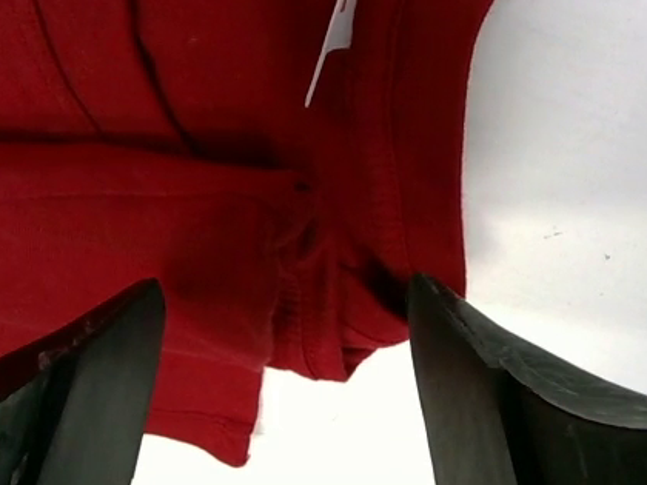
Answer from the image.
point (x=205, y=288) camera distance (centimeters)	16.6
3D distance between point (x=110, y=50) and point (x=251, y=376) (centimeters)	14.3
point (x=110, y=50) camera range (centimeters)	13.5
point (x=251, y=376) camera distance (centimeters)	24.0
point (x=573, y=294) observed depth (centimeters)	19.3
